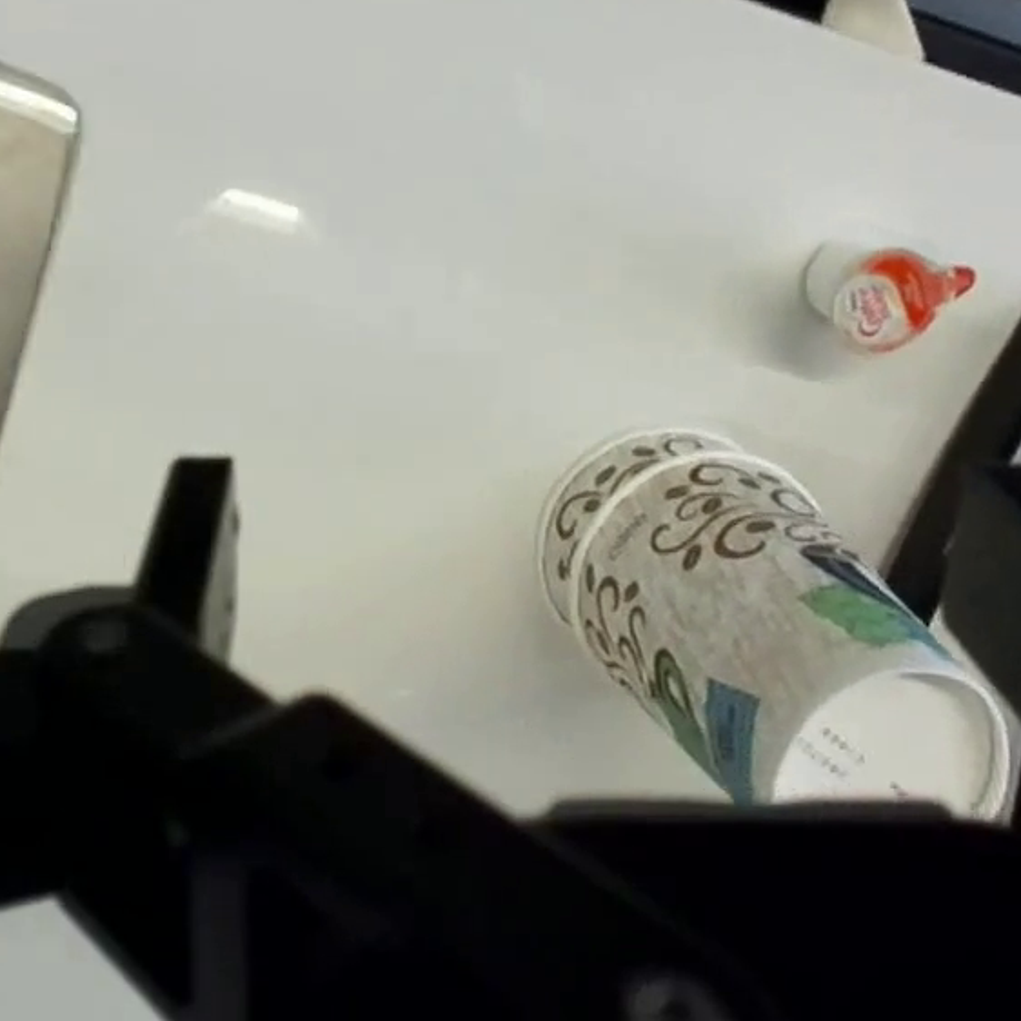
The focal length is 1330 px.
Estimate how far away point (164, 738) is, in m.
0.099
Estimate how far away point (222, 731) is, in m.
0.095
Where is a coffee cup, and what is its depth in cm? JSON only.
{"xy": [711, 584], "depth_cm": 35.9}
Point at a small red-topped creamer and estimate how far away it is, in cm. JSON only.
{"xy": [882, 297], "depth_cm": 40.9}
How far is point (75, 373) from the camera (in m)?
0.410
